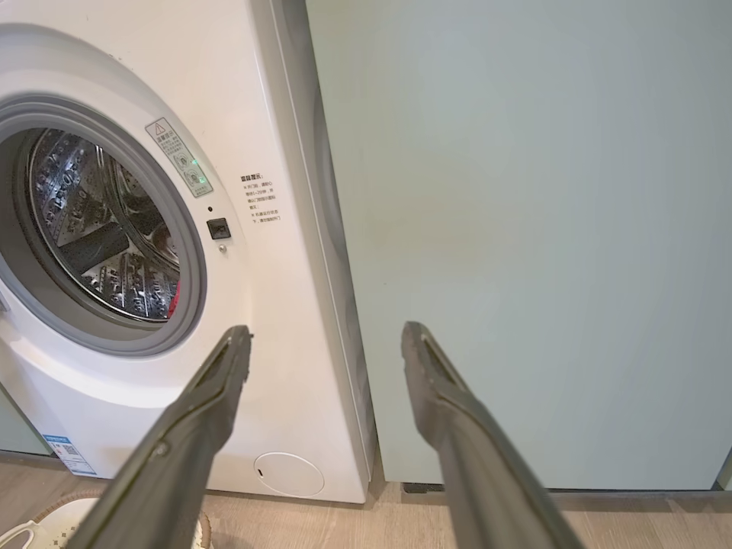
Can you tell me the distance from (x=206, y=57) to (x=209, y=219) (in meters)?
0.16

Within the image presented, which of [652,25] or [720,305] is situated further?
[720,305]

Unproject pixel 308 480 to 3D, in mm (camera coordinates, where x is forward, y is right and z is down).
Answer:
(559, -88, 316)

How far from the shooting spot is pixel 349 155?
0.33 metres

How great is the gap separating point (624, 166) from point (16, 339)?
796mm

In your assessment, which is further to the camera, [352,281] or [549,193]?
[352,281]

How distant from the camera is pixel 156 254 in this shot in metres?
0.78

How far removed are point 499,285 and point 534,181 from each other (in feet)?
0.34

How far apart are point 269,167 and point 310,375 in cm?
25.4

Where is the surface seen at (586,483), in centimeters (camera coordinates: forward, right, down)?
(50.7, 28.5, 27.1)

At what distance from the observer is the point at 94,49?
304mm

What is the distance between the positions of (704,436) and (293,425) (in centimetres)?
49.0

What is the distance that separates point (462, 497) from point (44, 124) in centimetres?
49.7

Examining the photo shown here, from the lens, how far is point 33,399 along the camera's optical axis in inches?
22.11

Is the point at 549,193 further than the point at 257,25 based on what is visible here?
Yes

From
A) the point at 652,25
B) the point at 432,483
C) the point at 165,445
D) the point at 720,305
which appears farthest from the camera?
the point at 432,483

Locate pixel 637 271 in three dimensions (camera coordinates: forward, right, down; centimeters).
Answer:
(36.6, 24.8, -0.2)

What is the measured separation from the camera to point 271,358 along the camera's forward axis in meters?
0.45

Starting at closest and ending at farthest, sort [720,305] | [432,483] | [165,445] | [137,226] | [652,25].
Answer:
[165,445] < [652,25] < [720,305] < [432,483] < [137,226]

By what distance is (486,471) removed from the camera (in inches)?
2.52

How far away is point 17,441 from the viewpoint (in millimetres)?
646

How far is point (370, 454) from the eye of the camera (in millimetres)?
569

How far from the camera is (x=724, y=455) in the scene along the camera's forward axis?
0.47 m
